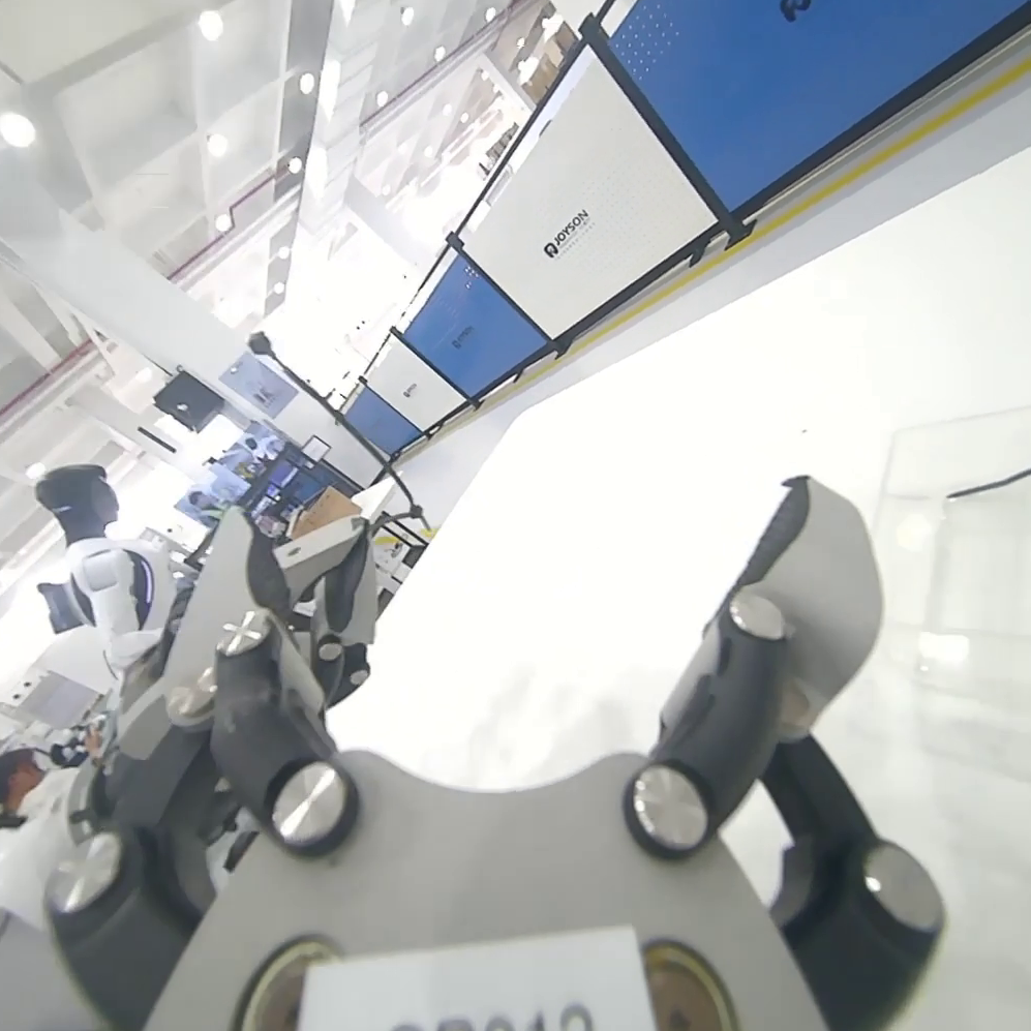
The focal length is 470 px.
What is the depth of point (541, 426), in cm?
68.2
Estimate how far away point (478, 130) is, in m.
5.216
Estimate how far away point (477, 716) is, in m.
0.360
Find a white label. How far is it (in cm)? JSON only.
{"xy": [570, 995], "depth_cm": 4.2}
